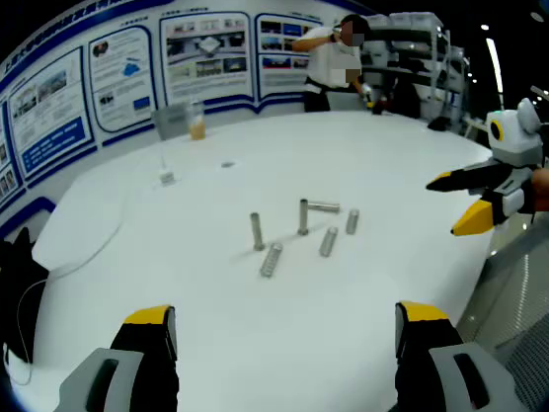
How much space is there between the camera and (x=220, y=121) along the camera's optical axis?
6.995 ft

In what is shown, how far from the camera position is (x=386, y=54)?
1.836m

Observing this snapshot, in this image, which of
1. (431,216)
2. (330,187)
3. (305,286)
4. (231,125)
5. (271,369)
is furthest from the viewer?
(231,125)

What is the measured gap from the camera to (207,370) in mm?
152

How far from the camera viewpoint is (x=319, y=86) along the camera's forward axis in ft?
4.574

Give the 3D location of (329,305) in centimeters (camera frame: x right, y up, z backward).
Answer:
(6.1, -11.3, -21.1)

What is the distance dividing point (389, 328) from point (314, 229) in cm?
18.8

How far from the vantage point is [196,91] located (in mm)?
1817

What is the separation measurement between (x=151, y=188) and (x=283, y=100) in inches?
89.81

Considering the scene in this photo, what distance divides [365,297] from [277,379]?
0.446 ft

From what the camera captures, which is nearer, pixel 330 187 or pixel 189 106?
pixel 330 187

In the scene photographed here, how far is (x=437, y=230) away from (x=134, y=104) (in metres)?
2.333

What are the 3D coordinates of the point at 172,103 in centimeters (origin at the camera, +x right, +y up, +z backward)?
(-103.9, 103.6, -175.2)

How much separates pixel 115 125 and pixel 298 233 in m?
2.207

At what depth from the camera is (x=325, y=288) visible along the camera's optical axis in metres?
0.232

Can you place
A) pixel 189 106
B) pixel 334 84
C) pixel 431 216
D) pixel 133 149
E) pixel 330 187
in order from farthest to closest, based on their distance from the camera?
pixel 133 149, pixel 334 84, pixel 189 106, pixel 330 187, pixel 431 216

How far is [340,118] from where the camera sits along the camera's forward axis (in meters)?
1.137

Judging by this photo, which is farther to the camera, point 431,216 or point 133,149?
point 133,149

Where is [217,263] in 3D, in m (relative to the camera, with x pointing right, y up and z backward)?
(-0.079, -0.079, -0.276)

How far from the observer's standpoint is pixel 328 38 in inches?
42.53

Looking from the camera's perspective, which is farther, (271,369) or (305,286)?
(305,286)

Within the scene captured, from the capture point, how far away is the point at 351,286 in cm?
23.0

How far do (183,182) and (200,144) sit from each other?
0.346 m
